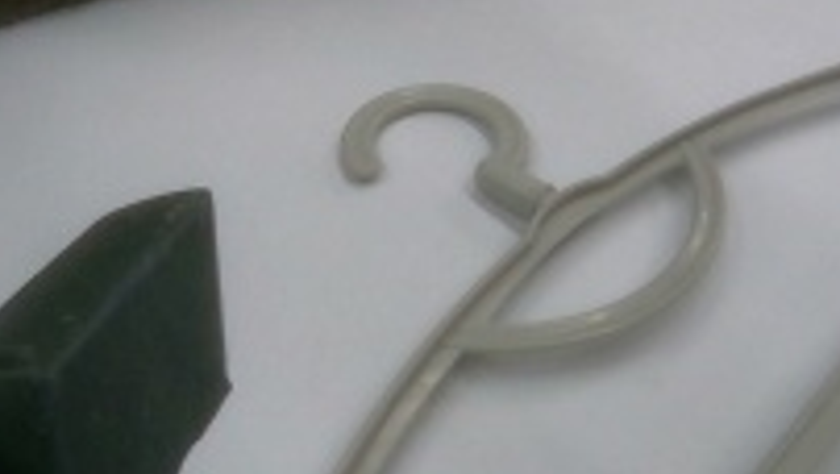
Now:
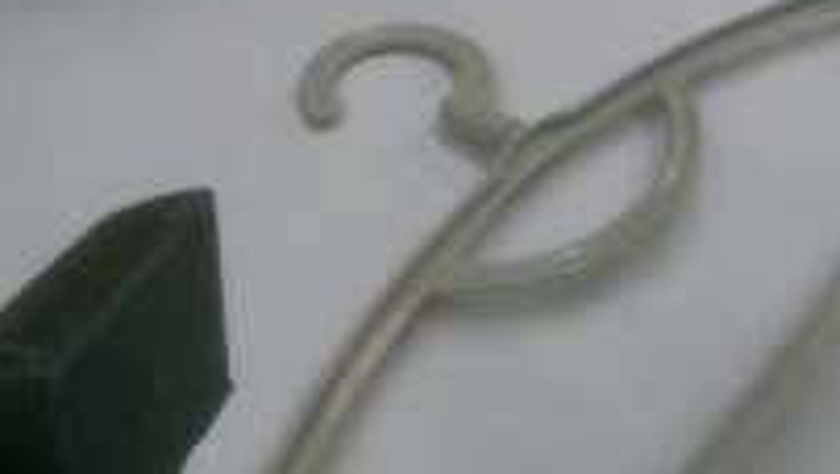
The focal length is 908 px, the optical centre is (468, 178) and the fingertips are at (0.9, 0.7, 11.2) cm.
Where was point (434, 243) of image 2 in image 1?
[469, 302]
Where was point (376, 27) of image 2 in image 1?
[416, 86]
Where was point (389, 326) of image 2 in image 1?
[424, 383]
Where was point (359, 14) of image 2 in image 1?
[400, 74]
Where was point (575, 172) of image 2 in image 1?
[605, 237]
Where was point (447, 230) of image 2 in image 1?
[481, 290]
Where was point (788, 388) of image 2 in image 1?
[806, 456]
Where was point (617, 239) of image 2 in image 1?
[644, 304]
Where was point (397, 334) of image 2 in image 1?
[431, 391]
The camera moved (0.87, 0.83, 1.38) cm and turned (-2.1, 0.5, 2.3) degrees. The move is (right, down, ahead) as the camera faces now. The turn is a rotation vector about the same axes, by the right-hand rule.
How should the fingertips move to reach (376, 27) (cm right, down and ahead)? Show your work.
Match in image 1: (416, 86)
Lens distortion: small
With the camera's turn undone = (416, 86) rotated by (2.1, -0.5, -2.3) degrees = (403, 55)
Parallax in y = 55 - 27 = 28 px
Pixels from centre = 55 - 178 = -123 px
Depth = (focal length * move down - pixels from centre * move ahead) / parallax = (908 * 0.83 - (-123) * 1.38) / 28 = (753.64 - (-169.74)) / 28 = 923.38 / 28 = 33.0 cm
Right of the camera = (x - centre x) * depth / focal length = (376 - 468) * 33.0 / 908 = -3.3 cm
Down from the camera = (y - centre y) * depth / focal length = (27 - 178) * 33.0 / 908 = -5.5 cm
From the fingertips = (right, down, depth) - fingertips = (-3.3, -5.5, 33.0) - (0.9, 0.7, 11.2) = (-4.2, -6.2, 21.8) cm
Would the fingertips close on that exact spot? no
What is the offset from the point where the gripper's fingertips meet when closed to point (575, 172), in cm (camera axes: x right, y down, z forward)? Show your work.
Match in image 1: (605, 237)
Lens distortion: small
With the camera's turn undone = (605, 237) rotated by (2.1, -0.5, -2.3) degrees = (598, 198)
Parallax in y = 198 - 172 = 26 px
Pixels from centre = 198 - 178 = 20 px
Depth = (focal length * move down - pixels from centre * move ahead) / parallax = (908 * 0.83 - 20 * 1.38) / 26 = (753.64 - 27.6) / 26 = 726.04 / 26 = 27.9 cm
Right of the camera = (x - centre x) * depth / focal length = (575 - 468) * 27.9 / 908 = 3.3 cm
Down from the camera = (y - centre y) * depth / focal length = (172 - 178) * 27.9 / 908 = -0.2 cm
From the fingertips = (right, down, depth) - fingertips = (3.3, -0.2, 27.9) - (0.9, 0.7, 11.2) = (2.4, -0.9, 16.7) cm
Would the fingertips close on that exact spot? no
